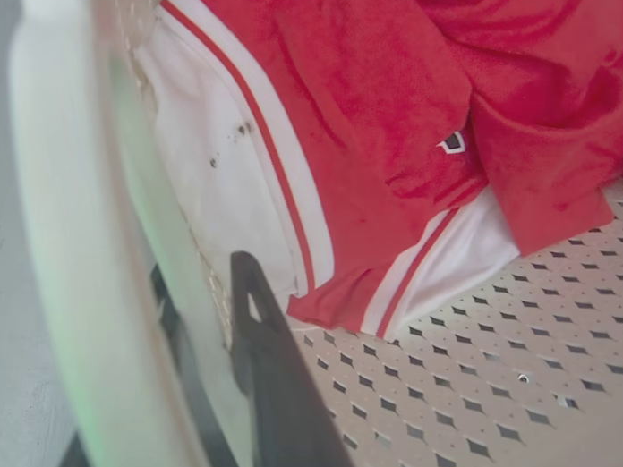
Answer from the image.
Q: From this vantage point, how far off is the point at x=0, y=425 (centimeters)? Return JSON.
A: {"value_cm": 34.3}
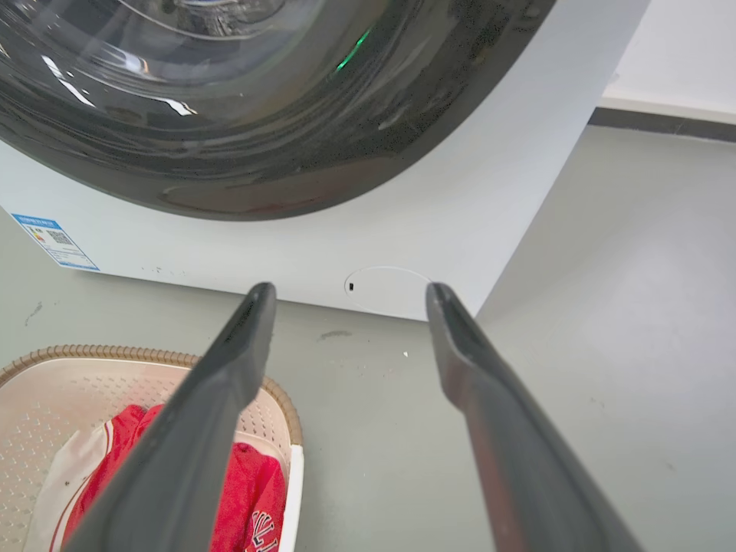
Q: From this vantage point, how far off is the basket at x=31, y=382 (centimeters)? Return JSON.
A: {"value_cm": 33.7}
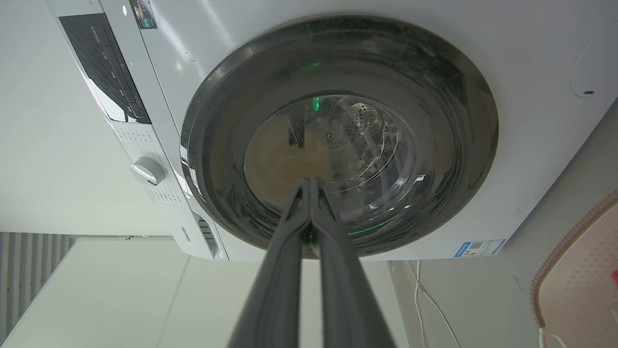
Q: From this vantage point, how far off is the point at x=301, y=35 (centimeters)? Return JSON.
A: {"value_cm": 27.1}
